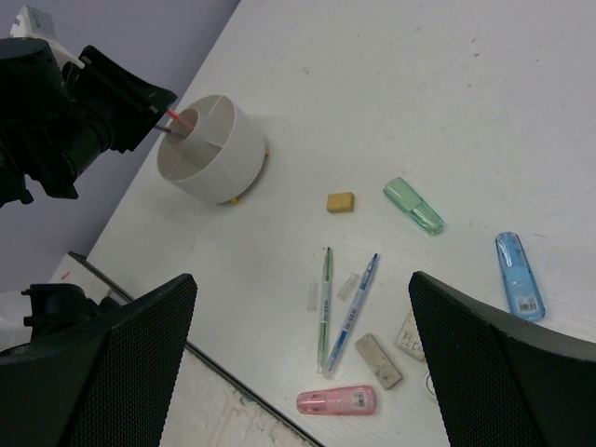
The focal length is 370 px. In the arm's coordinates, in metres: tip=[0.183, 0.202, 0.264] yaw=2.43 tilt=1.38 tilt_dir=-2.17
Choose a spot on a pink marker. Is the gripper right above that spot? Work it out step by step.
Pink marker: pixel (350, 400)
Where the gripper would land: (435, 353)
Error right in the image: about -0.084 m
Error up in the image: about -0.040 m
Image right, in the arm's axes = (cos(yaw), sin(yaw)) = (cos(2.43), sin(2.43)) = (-0.757, 0.653)
Image up, in the arm's axes = (-sin(yaw), cos(yaw)) = (-0.653, -0.757)
Move = error right * image right + error up * image up = -0.084 * (-0.757, 0.653) + (-0.040) * (-0.653, -0.757) = (0.090, -0.025) m
Target = tip + move = (0.183, 0.202) + (0.090, -0.025) = (0.273, 0.177) m
Distance to move = sqrt(0.090^2 + (-0.025)^2) = 0.093 m
Lined up (within 0.02 m)? 0.093 >= 0.02, so no
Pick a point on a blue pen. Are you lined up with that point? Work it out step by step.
Blue pen: pixel (360, 293)
Where the gripper would land: (435, 353)
Error right in the image: about -0.068 m
Error up in the image: about 0.068 m
Image right, in the arm's axes = (cos(yaw), sin(yaw)) = (cos(2.43), sin(2.43)) = (-0.757, 0.653)
Image up, in the arm's axes = (-sin(yaw), cos(yaw)) = (-0.653, -0.757)
Move = error right * image right + error up * image up = -0.068 * (-0.757, 0.653) + 0.068 * (-0.653, -0.757) = (0.007, -0.096) m
Target = tip + move = (0.183, 0.202) + (0.007, -0.096) = (0.190, 0.106) m
Distance to move = sqrt(0.007^2 + (-0.096)^2) = 0.096 m
Lined up (within 0.02 m)? 0.096 >= 0.02, so no
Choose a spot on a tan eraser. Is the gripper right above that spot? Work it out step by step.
Tan eraser: pixel (340, 202)
Where the gripper would land: (435, 353)
Error right in the image: about -0.084 m
Error up in the image: about 0.185 m
Image right, in the arm's axes = (cos(yaw), sin(yaw)) = (cos(2.43), sin(2.43)) = (-0.757, 0.653)
Image up, in the arm's axes = (-sin(yaw), cos(yaw)) = (-0.653, -0.757)
Move = error right * image right + error up * image up = -0.084 * (-0.757, 0.653) + 0.185 * (-0.653, -0.757) = (-0.057, -0.195) m
Target = tip + move = (0.183, 0.202) + (-0.057, -0.195) = (0.126, 0.007) m
Distance to move = sqrt((-0.057)^2 + (-0.195)^2) = 0.203 m
Lined up (within 0.02 m)? 0.203 >= 0.02, so no
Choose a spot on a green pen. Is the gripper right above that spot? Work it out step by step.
Green pen: pixel (326, 289)
Where the gripper would land: (435, 353)
Error right in the image: about -0.110 m
Error up in the image: about 0.080 m
Image right, in the arm's axes = (cos(yaw), sin(yaw)) = (cos(2.43), sin(2.43)) = (-0.757, 0.653)
Image up, in the arm's axes = (-sin(yaw), cos(yaw)) = (-0.653, -0.757)
Move = error right * image right + error up * image up = -0.110 * (-0.757, 0.653) + 0.080 * (-0.653, -0.757) = (0.031, -0.132) m
Target = tip + move = (0.183, 0.202) + (0.031, -0.132) = (0.214, 0.070) m
Distance to move = sqrt(0.031^2 + (-0.132)^2) = 0.136 m
Lined up (within 0.02 m)? 0.136 >= 0.02, so no
